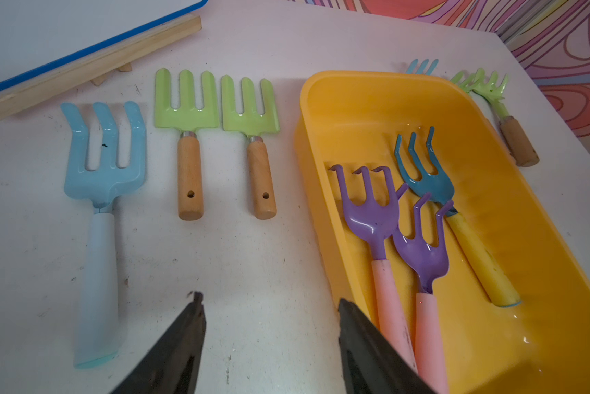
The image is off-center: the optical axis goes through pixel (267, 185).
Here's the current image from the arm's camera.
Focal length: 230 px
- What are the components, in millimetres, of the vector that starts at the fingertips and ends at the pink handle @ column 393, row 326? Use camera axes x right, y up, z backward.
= (111, -67, -109)
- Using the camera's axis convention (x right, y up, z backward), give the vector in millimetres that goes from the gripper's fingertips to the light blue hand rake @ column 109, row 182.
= (-148, 53, -119)
